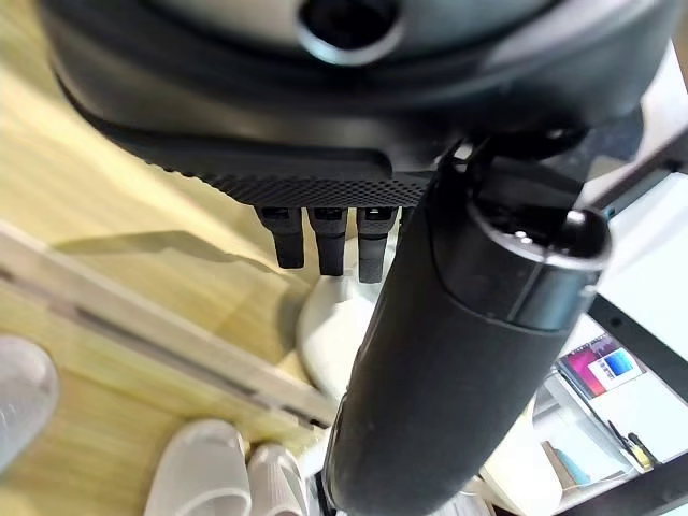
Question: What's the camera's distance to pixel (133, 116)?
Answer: About 5.3 cm.

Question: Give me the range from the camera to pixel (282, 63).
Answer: About 4.7 cm.

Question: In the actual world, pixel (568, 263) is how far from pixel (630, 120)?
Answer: About 2.5 cm.

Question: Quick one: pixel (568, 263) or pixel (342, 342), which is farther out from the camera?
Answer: Pixel (342, 342).

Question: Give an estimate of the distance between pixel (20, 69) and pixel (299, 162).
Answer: About 16.9 cm.

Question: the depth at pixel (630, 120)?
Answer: About 5.1 cm.

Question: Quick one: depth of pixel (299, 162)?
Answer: About 6.0 cm.

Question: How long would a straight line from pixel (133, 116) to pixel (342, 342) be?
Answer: About 13.0 cm.

